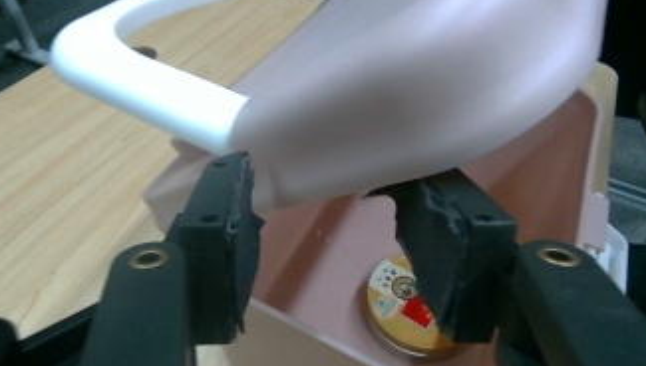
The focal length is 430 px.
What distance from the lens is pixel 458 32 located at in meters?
0.078

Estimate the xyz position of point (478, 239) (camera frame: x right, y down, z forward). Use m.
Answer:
(0.027, 0.010, 0.077)

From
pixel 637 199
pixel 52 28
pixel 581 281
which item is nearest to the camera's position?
pixel 581 281

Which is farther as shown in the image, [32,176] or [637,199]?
[637,199]

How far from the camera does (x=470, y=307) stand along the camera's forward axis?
0.082 m

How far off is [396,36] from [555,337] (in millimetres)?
54

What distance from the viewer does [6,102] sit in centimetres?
44.4

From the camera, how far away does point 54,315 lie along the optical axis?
0.940ft

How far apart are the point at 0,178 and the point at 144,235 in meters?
0.160

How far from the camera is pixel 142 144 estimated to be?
408mm

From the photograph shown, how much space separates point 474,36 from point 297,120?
4.3 centimetres

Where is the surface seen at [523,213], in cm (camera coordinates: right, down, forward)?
(13.0, 2.0, 28.9)

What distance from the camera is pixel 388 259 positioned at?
30.0 centimetres

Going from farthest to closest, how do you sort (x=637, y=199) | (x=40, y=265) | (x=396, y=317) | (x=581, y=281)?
(x=637, y=199)
(x=40, y=265)
(x=396, y=317)
(x=581, y=281)

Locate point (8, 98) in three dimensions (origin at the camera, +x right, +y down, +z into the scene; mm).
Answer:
(-344, -93, 450)

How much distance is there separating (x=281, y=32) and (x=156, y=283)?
0.541 m

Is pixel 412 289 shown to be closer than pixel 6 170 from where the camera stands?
Yes

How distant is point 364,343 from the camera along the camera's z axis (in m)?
0.280

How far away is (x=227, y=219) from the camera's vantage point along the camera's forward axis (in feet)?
0.252

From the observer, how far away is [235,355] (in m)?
0.239

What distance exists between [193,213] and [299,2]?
1.977 feet

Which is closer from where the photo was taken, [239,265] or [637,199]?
[239,265]
